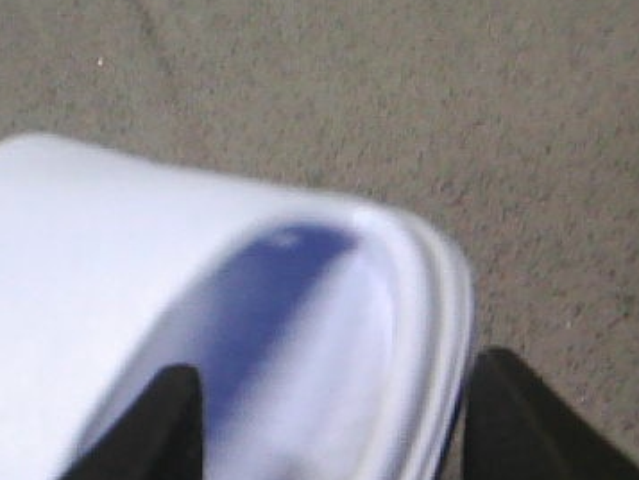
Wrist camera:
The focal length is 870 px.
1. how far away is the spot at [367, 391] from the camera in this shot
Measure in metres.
0.134 metres
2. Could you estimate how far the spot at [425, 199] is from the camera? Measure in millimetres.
469 millimetres
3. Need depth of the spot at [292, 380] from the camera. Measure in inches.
5.6 inches
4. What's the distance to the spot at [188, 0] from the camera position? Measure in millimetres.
731 millimetres
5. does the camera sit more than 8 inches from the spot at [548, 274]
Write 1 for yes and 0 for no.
1
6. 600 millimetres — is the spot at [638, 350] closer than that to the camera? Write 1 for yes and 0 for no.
1
